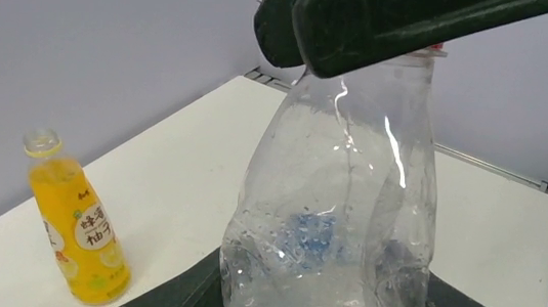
Should a stitched panorama frame go on the left or right edge to reveal more space on the yellow-orange juice bottle at pixel 86,246's side of the gripper? -> left
Suppose a grasp at the current spot misses the yellow-orange juice bottle at pixel 86,246. Seen from the camera, which side of the yellow-orange juice bottle at pixel 86,246 did the empty grasp land on, left or right? -> right
